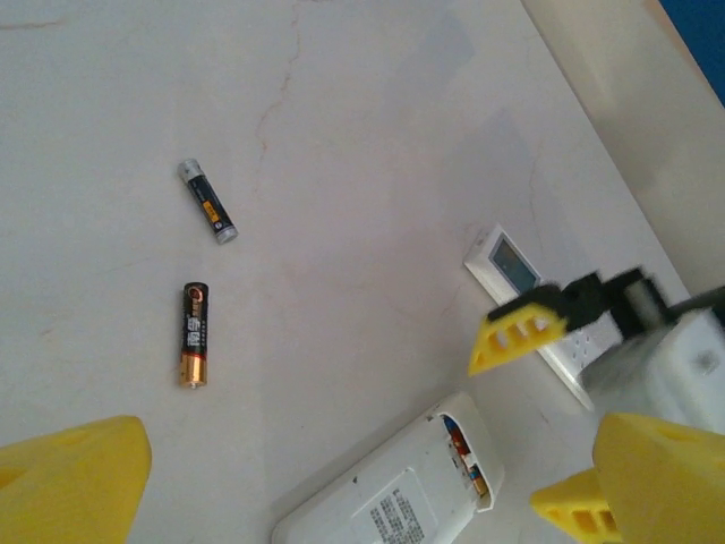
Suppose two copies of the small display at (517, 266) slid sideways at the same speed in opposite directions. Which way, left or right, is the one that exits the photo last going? left
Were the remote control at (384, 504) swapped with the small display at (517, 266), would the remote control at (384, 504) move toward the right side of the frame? yes
